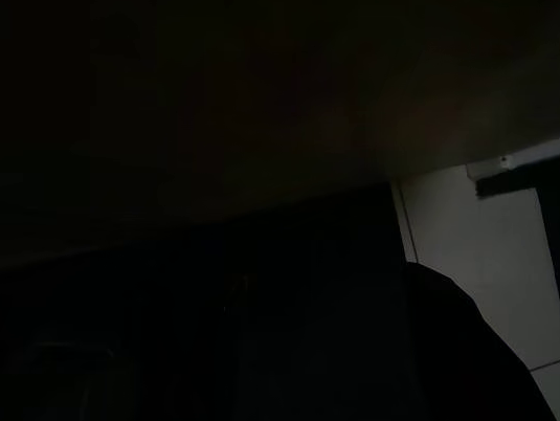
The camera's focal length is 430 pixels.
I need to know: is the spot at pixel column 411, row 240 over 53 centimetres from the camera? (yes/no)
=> Yes.
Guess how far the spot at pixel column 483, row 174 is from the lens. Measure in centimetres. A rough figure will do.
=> 66
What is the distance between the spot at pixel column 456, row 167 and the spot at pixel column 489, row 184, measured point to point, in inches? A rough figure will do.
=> 3
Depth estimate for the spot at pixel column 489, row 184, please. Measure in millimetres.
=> 668
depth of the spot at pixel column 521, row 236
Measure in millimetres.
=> 738
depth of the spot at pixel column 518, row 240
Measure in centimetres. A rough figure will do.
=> 74
